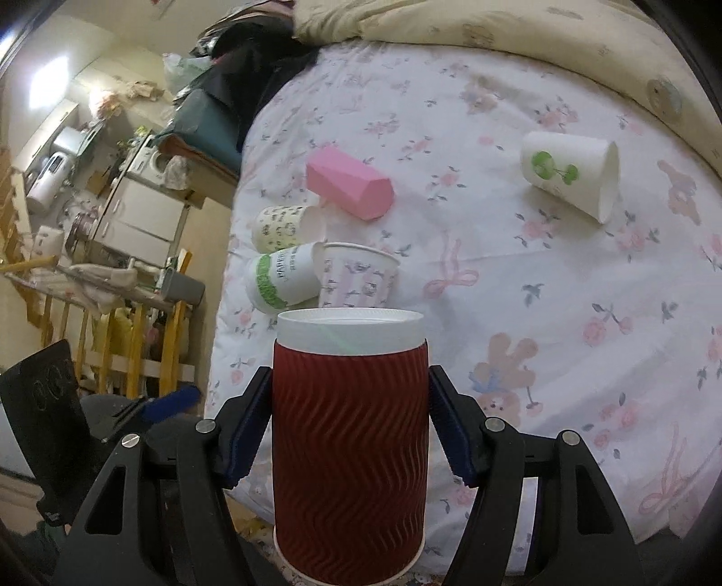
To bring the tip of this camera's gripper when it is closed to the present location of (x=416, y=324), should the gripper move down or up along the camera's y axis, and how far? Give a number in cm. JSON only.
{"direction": "up", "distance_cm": 2.8}

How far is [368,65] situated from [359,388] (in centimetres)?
59.4

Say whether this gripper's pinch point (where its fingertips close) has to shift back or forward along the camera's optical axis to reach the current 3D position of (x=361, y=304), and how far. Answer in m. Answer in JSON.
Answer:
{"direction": "forward", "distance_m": 0.091}

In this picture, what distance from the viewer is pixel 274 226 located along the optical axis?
0.991 feet

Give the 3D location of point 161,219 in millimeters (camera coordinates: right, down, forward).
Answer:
(-1767, -750, 2096)

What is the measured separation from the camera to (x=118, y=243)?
1.70 metres

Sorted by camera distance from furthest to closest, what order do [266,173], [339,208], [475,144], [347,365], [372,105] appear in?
[266,173]
[372,105]
[339,208]
[475,144]
[347,365]

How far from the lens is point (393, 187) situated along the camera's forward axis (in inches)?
11.62

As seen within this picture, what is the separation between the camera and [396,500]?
0.08 m

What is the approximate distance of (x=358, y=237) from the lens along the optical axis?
0.30 m

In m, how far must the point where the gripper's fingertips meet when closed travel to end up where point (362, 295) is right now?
0.10

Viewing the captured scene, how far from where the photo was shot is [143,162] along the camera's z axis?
1.89 metres

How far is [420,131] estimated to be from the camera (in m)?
0.30

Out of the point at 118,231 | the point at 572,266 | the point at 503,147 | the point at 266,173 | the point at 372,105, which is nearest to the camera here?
the point at 572,266

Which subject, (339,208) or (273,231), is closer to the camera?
(273,231)

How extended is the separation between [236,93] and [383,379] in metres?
0.77

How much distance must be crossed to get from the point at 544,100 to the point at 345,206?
27.2 centimetres

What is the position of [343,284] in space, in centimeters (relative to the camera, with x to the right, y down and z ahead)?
(-0.5, -1.2, 22.0)

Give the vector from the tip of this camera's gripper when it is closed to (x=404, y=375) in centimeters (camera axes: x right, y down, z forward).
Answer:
(1.7, -1.1, -3.9)

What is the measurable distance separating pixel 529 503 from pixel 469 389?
0.348ft

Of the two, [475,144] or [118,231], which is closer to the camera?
[475,144]

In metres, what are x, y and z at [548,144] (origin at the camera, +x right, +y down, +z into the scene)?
(0.158, -0.124, 0.153)

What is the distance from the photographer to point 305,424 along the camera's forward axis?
0.280 ft

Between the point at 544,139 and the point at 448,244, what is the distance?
0.13 metres

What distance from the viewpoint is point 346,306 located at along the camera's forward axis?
0.22 m

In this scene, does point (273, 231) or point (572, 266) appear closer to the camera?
point (572, 266)

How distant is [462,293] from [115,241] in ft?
8.46
